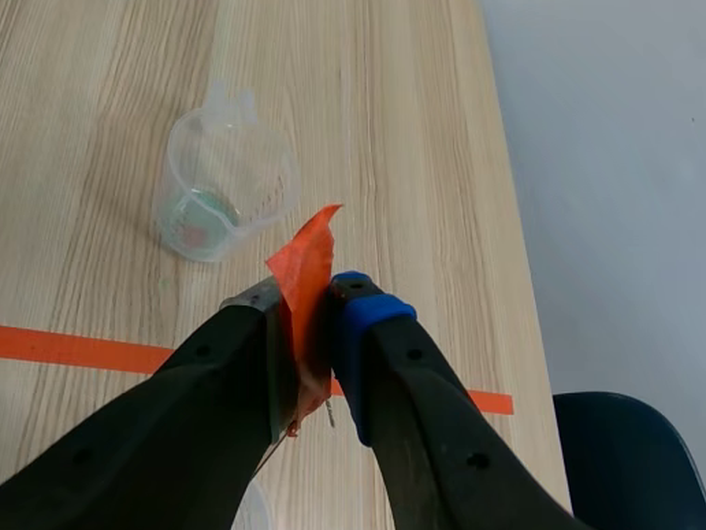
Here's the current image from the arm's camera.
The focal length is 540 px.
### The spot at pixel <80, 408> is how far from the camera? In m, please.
0.337 m

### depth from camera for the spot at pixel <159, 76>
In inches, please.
18.5 in

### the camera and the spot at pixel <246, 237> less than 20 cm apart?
nope

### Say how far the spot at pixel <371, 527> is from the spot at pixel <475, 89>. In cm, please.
57.2 cm

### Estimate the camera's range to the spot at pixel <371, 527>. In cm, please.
40.4 cm

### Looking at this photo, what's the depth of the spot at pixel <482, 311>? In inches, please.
22.2 in

